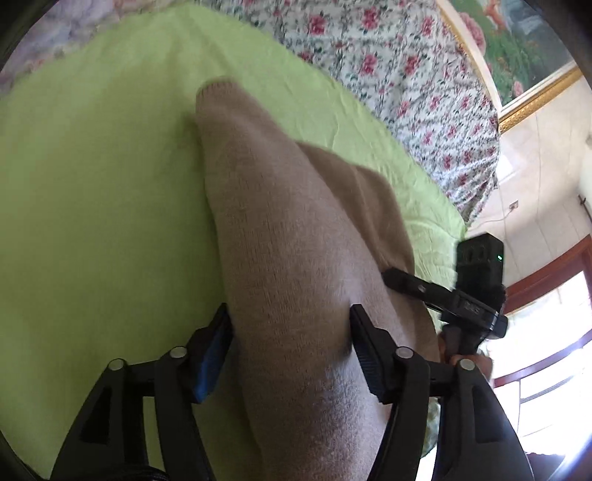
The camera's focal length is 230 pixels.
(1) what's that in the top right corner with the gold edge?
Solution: a framed picture
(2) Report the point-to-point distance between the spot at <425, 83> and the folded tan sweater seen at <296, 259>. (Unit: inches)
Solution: 23.9 inches.
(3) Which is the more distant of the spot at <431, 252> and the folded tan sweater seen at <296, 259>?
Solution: The spot at <431, 252>.
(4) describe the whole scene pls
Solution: It's an indoor view, tilted, of a soft brown garment lying on a green sheet with floral fabric behind it. Black gripper jaws reach in from the bottom, and a hand is visible by a second black device on the right. A gold-framed picture and a pale wall are in the background.
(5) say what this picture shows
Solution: A brown piece of clothing is bunched up on a green sheet, with black gripper jaws in front of it and another black gripper device at its right side.
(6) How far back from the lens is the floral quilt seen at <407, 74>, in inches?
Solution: 14.7 inches.
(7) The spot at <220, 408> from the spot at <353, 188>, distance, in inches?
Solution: 8.7 inches.
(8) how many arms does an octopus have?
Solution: An octopus has eight arms.
